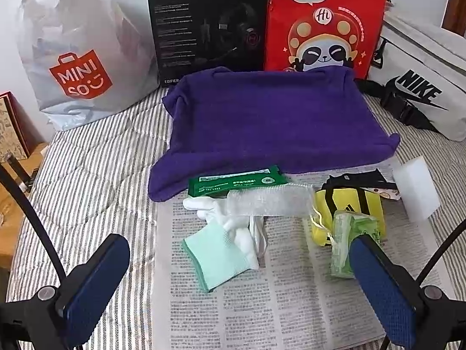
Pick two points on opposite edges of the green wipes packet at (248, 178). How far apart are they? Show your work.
Physical size ≈ 12.7 cm
Endpoints: (188, 188), (282, 174)
Size in pixels = √((282 - 188)² + (188 - 174)²) = 95 px
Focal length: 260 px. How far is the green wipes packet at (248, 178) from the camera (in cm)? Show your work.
Distance from the camera = focal length · physical size / size in pixels = 260 · 12.7 / 95 = 34.8 cm
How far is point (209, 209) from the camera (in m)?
0.292
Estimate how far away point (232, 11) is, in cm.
40.9
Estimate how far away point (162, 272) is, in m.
0.277
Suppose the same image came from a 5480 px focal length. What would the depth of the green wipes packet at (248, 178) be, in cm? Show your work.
Distance from the camera = focal length · physical size / size in pixels = 5480 · 12.7 / 95 = 732.6 cm
